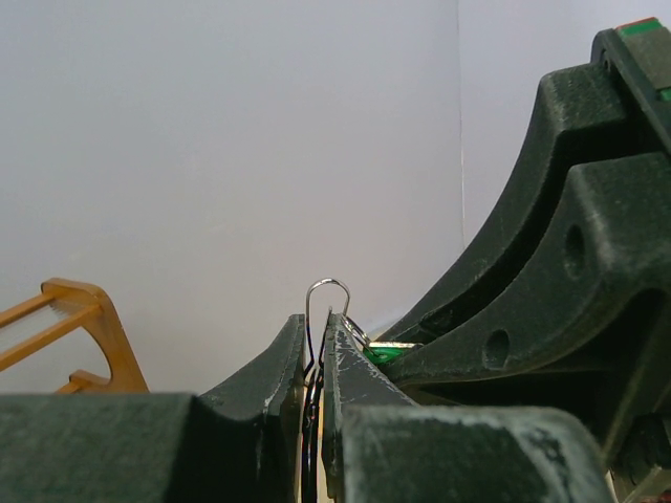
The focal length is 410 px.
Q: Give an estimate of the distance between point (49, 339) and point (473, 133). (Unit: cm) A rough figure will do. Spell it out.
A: Seventy-five centimetres
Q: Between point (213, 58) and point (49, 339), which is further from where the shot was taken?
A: Point (213, 58)
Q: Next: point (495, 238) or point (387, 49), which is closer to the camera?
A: Point (495, 238)
